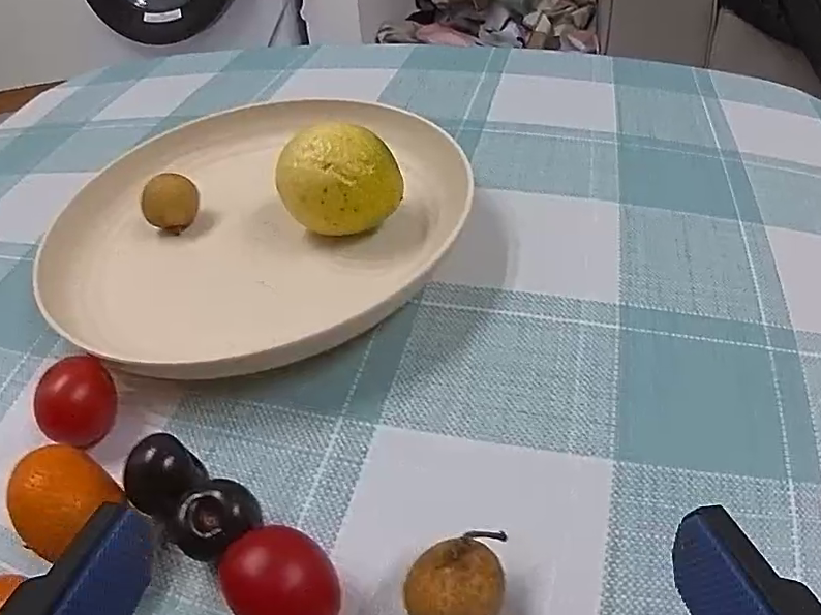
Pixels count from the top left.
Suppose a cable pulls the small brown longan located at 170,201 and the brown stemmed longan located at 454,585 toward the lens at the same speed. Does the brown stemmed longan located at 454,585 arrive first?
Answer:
Yes.
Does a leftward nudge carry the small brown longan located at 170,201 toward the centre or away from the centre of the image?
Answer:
Away from the centre.
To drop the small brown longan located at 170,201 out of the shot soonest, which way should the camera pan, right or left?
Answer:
Right.
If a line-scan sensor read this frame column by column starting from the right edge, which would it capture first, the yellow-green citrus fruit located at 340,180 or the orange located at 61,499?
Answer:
The yellow-green citrus fruit.
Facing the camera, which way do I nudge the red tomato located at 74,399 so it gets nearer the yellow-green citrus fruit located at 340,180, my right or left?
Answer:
Left.
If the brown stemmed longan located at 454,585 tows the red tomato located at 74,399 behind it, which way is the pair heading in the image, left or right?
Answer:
Right.
